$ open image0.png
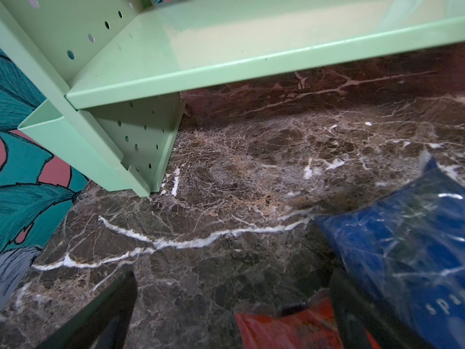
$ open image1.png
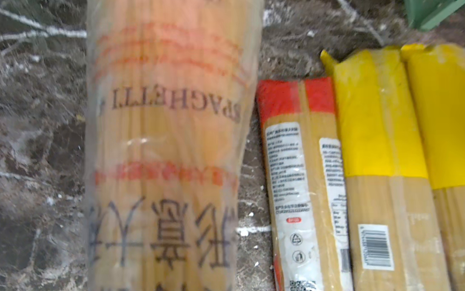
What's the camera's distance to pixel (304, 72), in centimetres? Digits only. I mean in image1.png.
40.2
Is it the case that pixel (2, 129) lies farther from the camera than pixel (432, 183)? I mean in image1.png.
no
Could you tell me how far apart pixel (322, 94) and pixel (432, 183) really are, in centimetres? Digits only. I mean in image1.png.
13.1
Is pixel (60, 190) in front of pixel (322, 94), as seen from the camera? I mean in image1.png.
yes
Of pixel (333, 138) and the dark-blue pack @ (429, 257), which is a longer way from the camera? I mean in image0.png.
pixel (333, 138)
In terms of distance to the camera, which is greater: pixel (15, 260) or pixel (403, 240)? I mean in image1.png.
pixel (403, 240)
